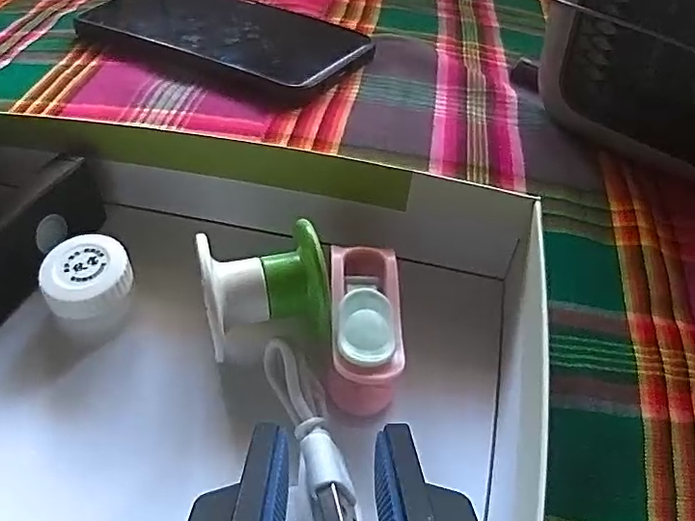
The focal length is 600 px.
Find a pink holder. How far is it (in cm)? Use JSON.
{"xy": [364, 358], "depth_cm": 13.8}
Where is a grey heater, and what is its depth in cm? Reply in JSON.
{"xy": [691, 5], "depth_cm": 17.7}
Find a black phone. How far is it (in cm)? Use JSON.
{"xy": [278, 53], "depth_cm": 26.4}
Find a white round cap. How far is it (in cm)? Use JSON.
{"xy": [85, 275], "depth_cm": 15.4}
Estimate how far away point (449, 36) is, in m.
0.316
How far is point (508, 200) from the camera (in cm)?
16.2
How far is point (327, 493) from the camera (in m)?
0.119
